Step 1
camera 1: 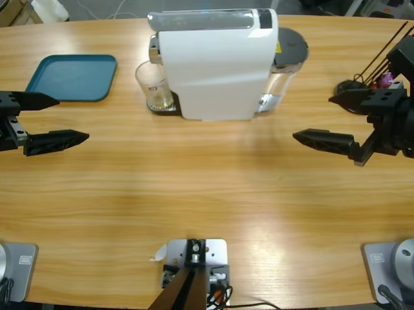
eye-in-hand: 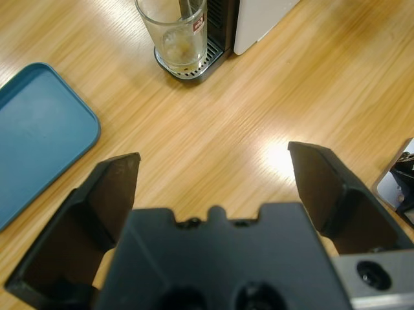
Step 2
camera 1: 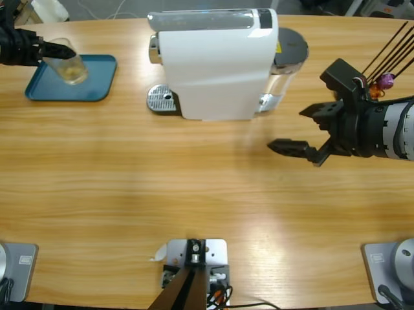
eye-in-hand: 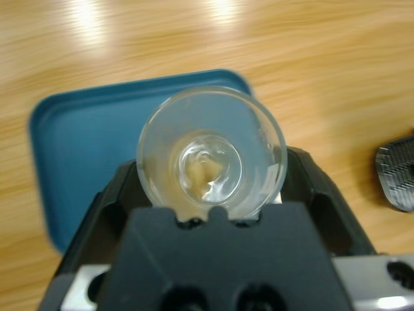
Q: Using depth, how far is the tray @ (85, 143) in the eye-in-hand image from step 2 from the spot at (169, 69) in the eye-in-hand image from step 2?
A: about 12.5 centimeters
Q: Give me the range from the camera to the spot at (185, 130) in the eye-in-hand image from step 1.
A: about 28.3 centimeters
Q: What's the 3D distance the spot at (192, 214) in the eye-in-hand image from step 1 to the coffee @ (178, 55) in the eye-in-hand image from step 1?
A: about 20.4 centimeters
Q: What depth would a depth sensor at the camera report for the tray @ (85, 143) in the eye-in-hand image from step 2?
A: about 20.5 centimeters
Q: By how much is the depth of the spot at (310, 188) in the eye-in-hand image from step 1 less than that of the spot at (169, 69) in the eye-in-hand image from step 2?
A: 12.6 centimeters
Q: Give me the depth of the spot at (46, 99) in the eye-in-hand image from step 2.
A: about 20.0 centimeters
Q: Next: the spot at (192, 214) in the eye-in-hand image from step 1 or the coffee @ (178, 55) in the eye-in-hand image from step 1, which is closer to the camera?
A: the coffee @ (178, 55) in the eye-in-hand image from step 1
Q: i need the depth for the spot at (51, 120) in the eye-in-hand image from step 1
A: about 28.2 centimeters
